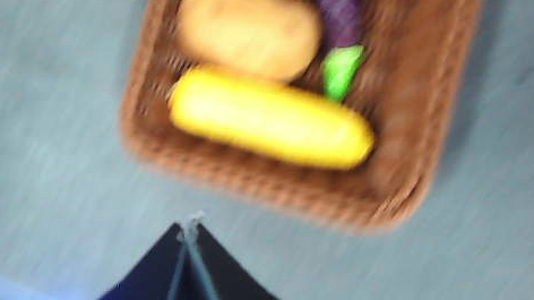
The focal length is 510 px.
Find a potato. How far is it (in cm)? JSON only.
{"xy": [243, 26], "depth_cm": 31.7}
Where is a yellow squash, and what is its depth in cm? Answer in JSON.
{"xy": [283, 122], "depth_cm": 32.5}
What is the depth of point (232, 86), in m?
0.336
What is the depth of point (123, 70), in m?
0.417
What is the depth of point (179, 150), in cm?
33.0
